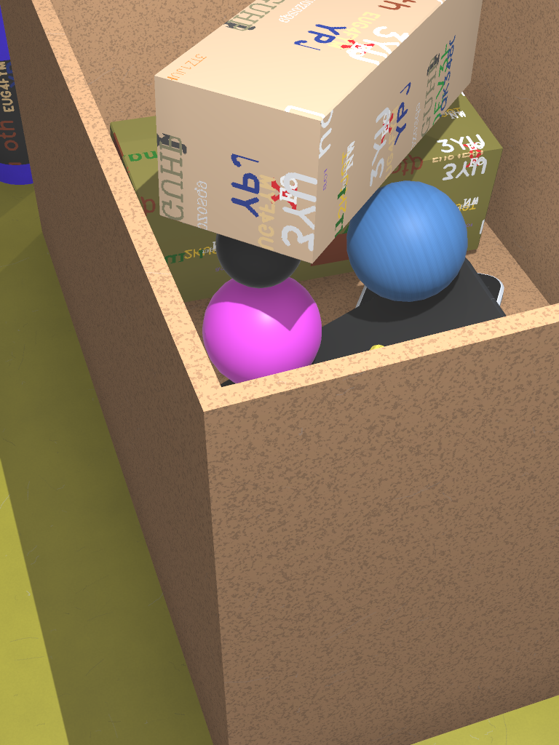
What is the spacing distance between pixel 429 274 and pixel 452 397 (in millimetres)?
212

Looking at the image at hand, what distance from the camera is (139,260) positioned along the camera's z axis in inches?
13.70

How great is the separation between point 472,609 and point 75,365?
29.0cm

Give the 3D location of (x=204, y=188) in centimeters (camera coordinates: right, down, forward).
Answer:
(-3.1, -7.7, 49.1)

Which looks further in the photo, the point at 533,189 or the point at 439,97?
the point at 533,189

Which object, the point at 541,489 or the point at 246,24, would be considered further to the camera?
the point at 246,24

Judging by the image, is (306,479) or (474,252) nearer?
(306,479)

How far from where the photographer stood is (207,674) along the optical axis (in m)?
0.436

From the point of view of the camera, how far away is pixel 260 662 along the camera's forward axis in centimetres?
39.3

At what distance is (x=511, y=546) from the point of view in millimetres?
397

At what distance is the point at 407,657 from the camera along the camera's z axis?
425 mm

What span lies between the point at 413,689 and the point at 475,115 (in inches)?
13.28

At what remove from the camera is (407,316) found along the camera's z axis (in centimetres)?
56.9

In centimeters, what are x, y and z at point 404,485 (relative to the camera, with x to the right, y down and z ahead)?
(3.7, 3.4, 35.3)

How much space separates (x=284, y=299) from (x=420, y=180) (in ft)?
0.439

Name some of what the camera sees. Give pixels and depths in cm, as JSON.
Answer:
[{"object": "box", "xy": [304, 113], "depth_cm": 44.8}]

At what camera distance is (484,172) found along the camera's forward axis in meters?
0.641

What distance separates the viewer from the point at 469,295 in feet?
1.839
